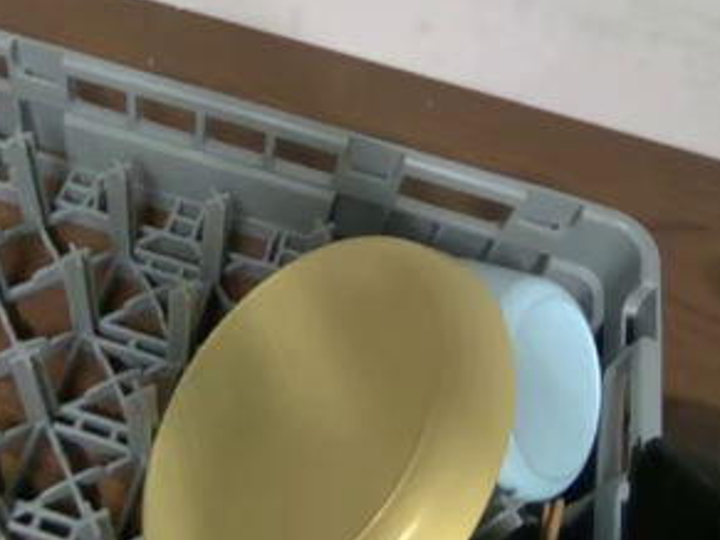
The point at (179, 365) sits 41.7 centimetres from the camera.
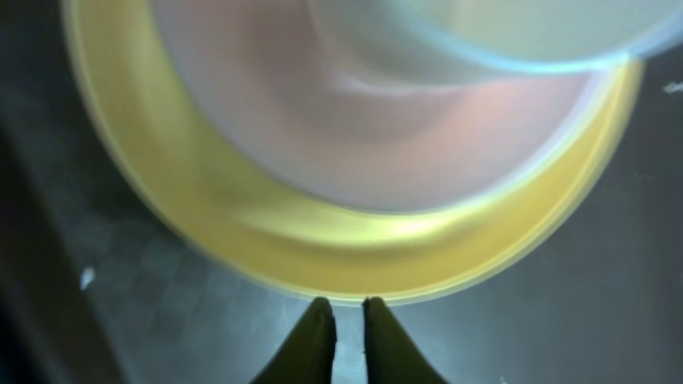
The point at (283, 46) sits 12.3 centimetres from the camera.
